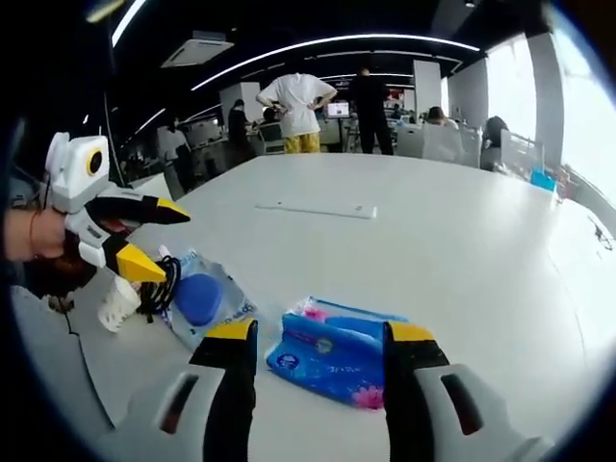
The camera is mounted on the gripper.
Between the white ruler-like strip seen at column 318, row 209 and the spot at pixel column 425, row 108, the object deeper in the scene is the spot at pixel column 425, row 108.
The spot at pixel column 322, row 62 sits 3.9 m from the camera.
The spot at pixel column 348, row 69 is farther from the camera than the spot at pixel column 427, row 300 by 3.7 m.
